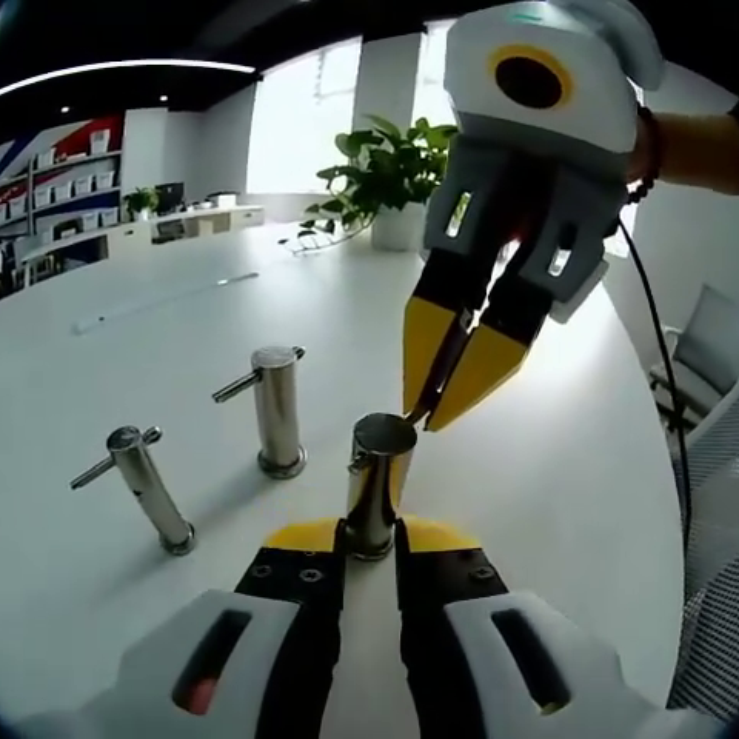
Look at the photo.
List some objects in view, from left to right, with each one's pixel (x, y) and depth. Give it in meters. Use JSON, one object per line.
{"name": "white storage box", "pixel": [110, 217], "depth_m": 3.137}
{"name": "green potted plant", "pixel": [142, 202], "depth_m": 2.181}
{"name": "computer monitor", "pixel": [171, 196], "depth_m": 2.658}
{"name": "green potted plant", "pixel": [388, 177], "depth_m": 0.634}

